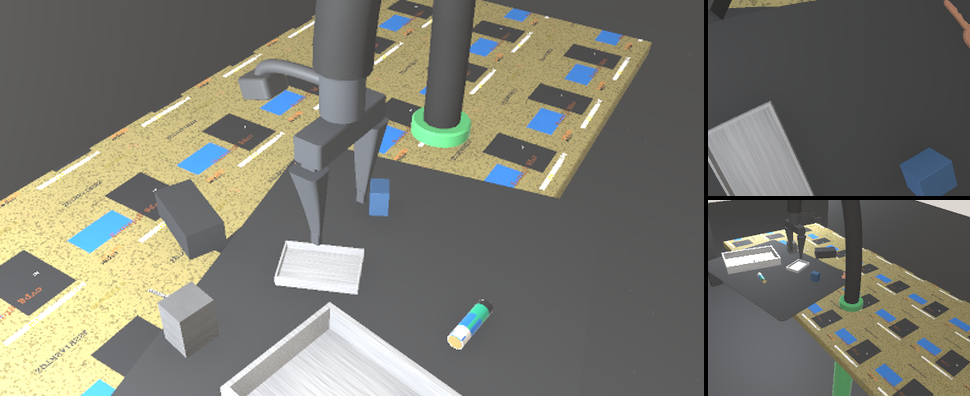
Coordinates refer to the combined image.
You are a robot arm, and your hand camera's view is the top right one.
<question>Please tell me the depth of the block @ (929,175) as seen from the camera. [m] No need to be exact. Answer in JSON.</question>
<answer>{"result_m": 0.19}</answer>
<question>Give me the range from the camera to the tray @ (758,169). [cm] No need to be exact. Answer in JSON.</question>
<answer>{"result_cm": 19}</answer>
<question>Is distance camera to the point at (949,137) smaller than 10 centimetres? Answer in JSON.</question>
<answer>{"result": false}</answer>
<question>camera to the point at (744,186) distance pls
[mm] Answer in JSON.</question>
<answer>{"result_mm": 192}</answer>
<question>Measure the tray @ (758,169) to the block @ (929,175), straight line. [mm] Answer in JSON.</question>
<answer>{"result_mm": 131}</answer>
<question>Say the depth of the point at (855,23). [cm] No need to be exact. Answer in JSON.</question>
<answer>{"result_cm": 20}</answer>
